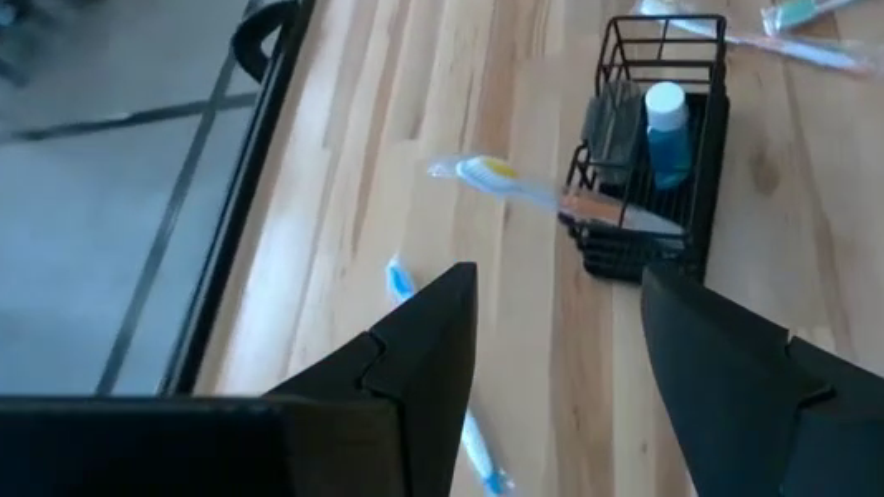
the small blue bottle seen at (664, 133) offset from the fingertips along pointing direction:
229 millimetres
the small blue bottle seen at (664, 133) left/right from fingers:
84 millimetres to the right
